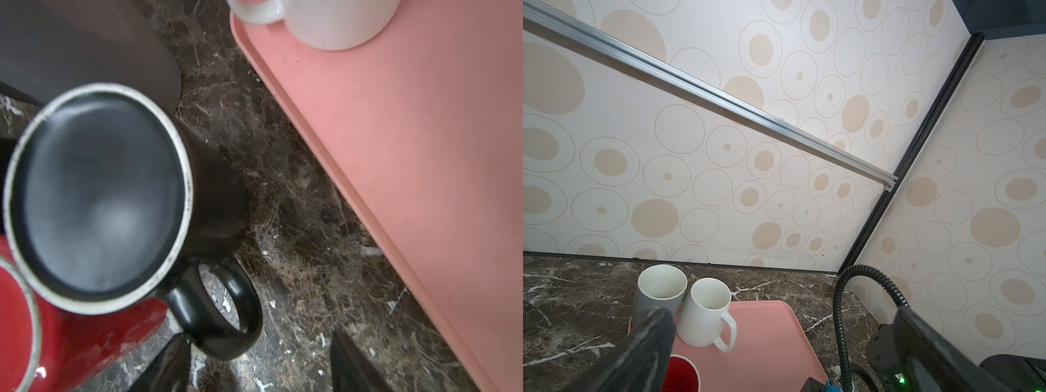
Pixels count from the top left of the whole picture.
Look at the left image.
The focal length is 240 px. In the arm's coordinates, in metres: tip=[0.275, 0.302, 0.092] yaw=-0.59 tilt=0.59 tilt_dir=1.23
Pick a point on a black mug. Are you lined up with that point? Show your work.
Black mug: pixel (97, 196)
Spot straight below the gripper: (266, 318)
Offset right in the image ≈ -0.057 m
Offset up in the image ≈ 0.055 m
Image right, in the arm's axes = (cos(yaw), sin(yaw)) = (cos(-0.59), sin(-0.59)) = (0.831, -0.556)
Image up, in the arm's axes = (-sin(yaw), cos(yaw)) = (0.556, 0.831)
Move = offset right × image right + offset up × image up = -0.057 × (0.831, -0.556) + 0.055 × (0.556, 0.831) = (-0.017, 0.077) m
Target = tip + move = (0.275, 0.302) + (-0.017, 0.077) = (0.258, 0.379) m
Length of the move = √((-0.017)² + 0.077²) = 0.079 m
Lined up (within 0.02 m)? 0.079 ≥ 0.02, so no
